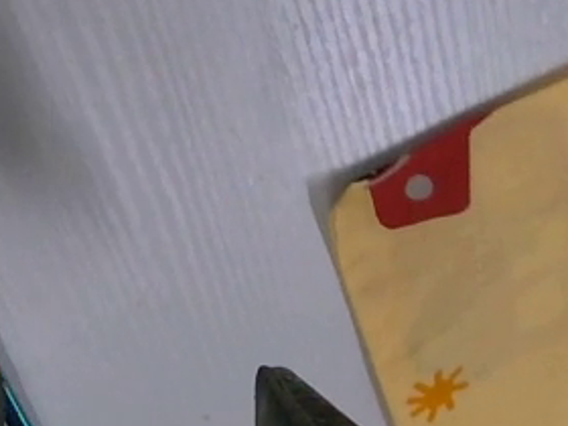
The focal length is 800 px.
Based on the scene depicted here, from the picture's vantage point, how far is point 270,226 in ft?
0.637

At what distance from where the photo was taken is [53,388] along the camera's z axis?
0.198 m

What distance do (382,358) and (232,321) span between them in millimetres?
46

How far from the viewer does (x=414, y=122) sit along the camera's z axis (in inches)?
7.59

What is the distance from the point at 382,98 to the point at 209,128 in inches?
1.56

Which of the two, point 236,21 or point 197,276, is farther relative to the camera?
point 197,276

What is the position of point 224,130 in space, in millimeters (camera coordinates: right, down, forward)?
(-14, -18, 179)

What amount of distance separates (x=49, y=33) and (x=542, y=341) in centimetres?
16.0

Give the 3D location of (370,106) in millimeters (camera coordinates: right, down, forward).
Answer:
(19, -24, 187)

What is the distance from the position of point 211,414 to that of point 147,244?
59 mm

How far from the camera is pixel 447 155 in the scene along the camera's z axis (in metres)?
0.198

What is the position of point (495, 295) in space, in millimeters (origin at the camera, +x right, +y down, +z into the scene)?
(56, 22, 223)

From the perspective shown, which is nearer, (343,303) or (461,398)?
(343,303)

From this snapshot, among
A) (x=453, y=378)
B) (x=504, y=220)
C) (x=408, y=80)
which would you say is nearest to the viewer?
(x=408, y=80)

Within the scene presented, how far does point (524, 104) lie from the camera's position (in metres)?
0.197

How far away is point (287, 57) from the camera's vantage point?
0.577 ft

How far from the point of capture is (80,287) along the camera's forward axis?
0.186 meters

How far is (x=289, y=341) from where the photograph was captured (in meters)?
0.213

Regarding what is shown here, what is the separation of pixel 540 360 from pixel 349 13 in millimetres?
122

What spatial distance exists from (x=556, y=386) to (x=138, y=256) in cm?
13.6

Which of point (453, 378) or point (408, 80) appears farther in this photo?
point (453, 378)

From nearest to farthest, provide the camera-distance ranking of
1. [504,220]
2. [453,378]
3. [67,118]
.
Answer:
1. [67,118]
2. [504,220]
3. [453,378]

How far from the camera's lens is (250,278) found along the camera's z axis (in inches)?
7.85
